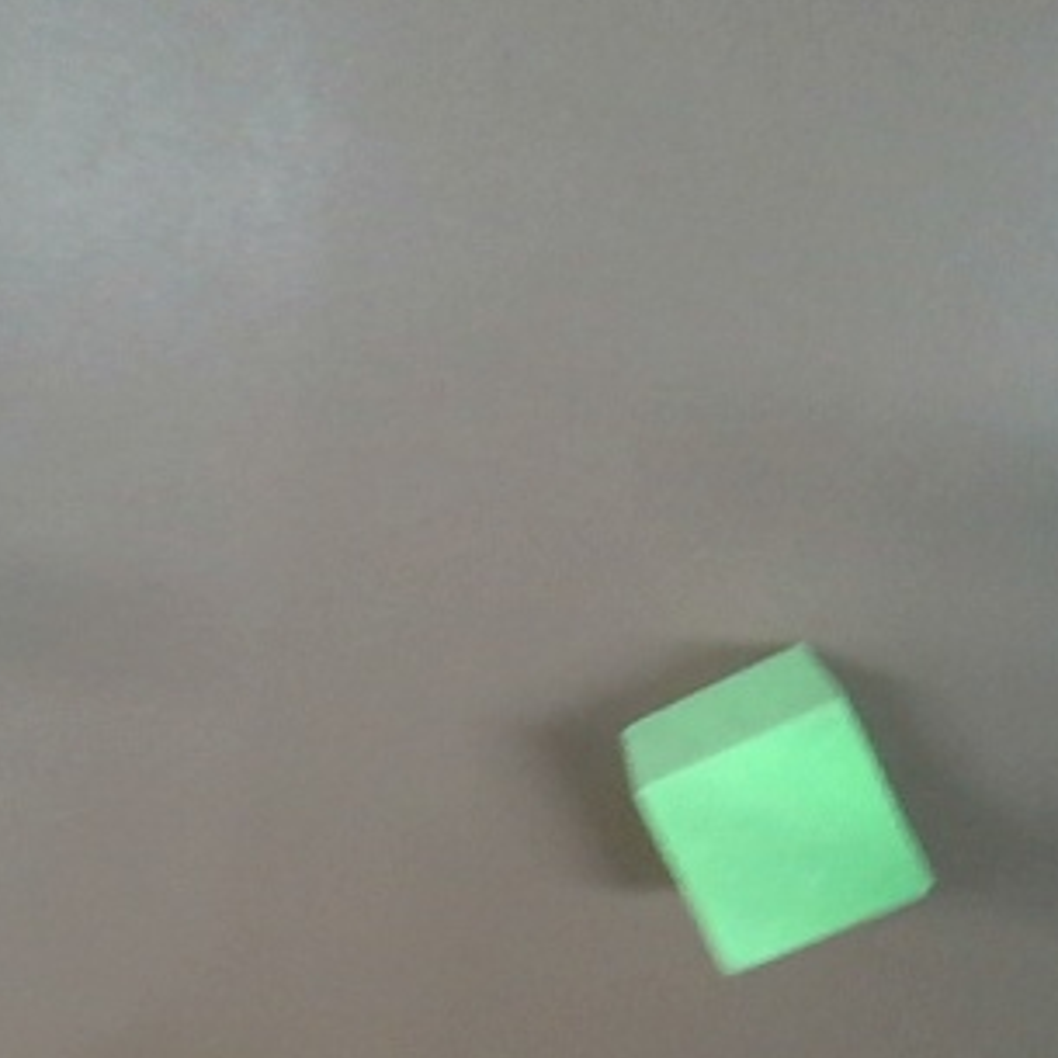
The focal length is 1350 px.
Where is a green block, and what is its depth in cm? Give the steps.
Position in the image: (771, 816)
Opposite edges: (712, 689), (832, 935)
Size in pixels = sqrt((832 - 712)^2 + (935 - 689)^2) = 274 px
Real size: about 7.7 cm
Distance from the camera = focal length * real size / size in pixels = 1350 * 7.7 / 274 = 37.9 cm
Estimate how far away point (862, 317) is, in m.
0.373
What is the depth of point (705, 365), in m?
0.382
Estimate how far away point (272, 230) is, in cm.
38.9
